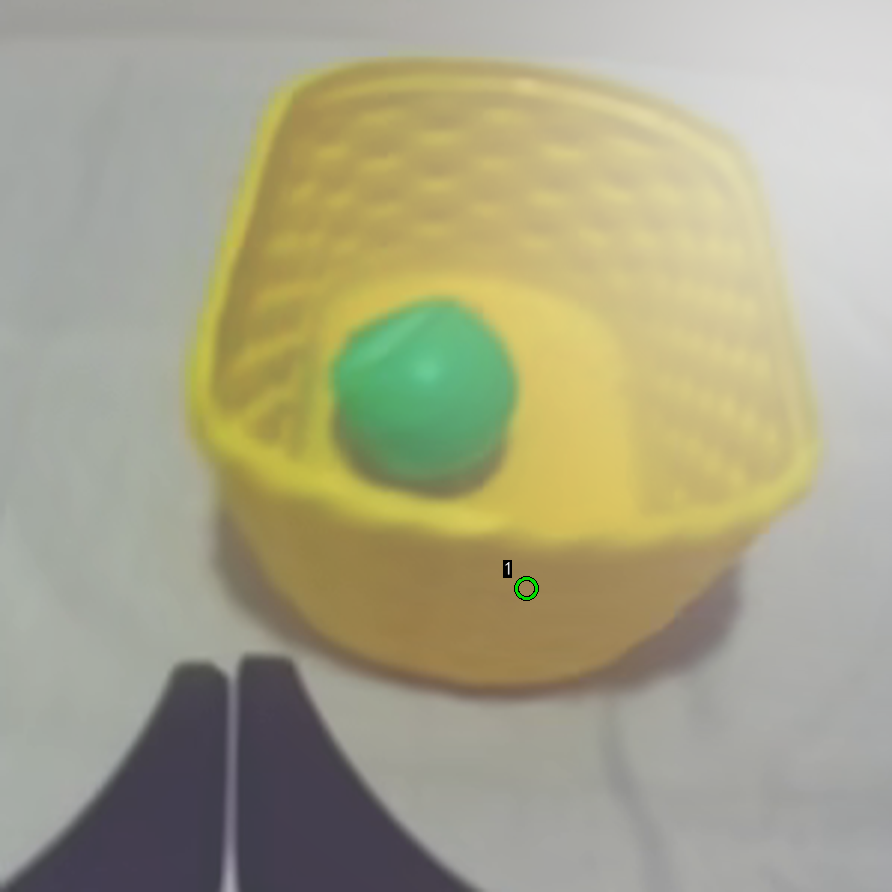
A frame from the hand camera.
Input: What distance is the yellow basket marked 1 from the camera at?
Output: 29.9 cm.
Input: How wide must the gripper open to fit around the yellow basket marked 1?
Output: Something like 17.9 cm.
